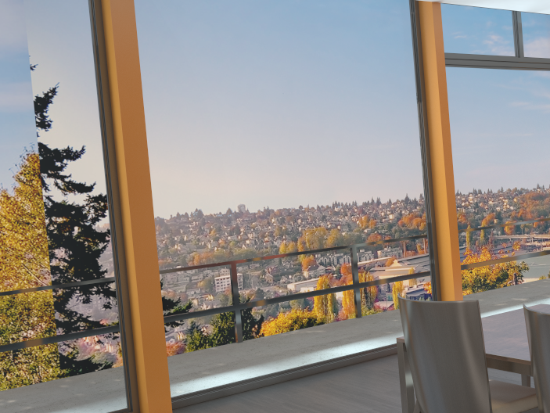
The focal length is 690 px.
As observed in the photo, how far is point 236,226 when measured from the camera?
5438 millimetres

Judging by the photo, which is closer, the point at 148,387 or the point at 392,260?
the point at 148,387

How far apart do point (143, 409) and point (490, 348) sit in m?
2.66

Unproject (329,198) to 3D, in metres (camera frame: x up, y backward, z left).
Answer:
(0.07, -5.96, -0.47)

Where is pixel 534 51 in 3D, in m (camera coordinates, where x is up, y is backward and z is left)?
(1.64, -7.55, -2.75)

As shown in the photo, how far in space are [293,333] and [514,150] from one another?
128 inches

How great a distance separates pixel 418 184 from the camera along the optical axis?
653cm

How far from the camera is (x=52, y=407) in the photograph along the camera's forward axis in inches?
180

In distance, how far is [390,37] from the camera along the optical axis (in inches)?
253

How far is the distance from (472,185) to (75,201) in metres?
3.98

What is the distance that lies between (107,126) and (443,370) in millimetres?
2928

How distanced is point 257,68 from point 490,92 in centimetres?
278

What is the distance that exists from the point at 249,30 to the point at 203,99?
73 cm

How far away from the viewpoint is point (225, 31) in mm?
5460

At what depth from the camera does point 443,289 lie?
658cm

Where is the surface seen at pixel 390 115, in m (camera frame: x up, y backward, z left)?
(0.83, -6.38, -1.05)

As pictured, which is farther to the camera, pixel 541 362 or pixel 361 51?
pixel 361 51

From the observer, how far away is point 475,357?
2986 mm

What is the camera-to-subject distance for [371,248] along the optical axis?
6.19 meters

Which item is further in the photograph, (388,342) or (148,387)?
(388,342)

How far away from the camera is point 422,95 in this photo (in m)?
6.57

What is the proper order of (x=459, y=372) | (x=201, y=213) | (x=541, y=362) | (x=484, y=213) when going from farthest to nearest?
(x=484, y=213) → (x=201, y=213) → (x=459, y=372) → (x=541, y=362)

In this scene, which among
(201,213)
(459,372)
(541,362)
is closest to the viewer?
(541,362)
